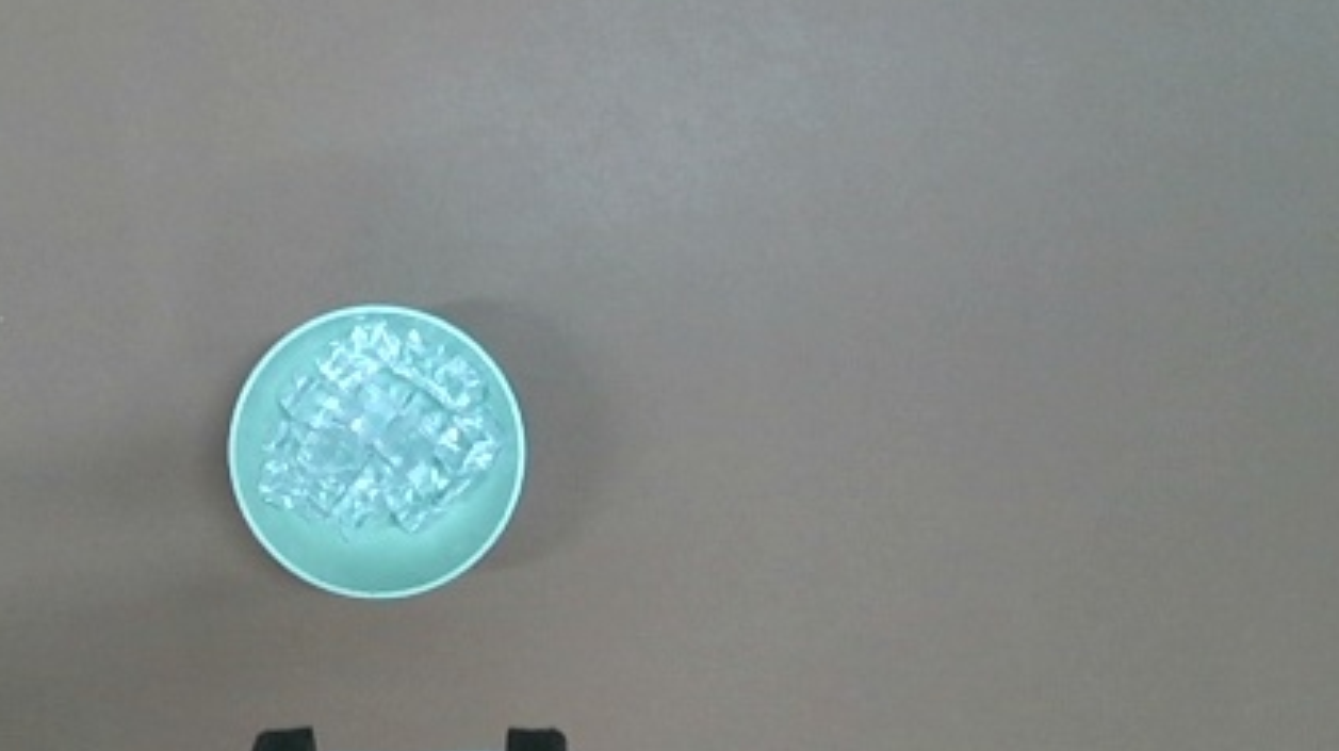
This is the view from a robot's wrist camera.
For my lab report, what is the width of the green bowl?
135 mm
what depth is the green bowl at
584 mm
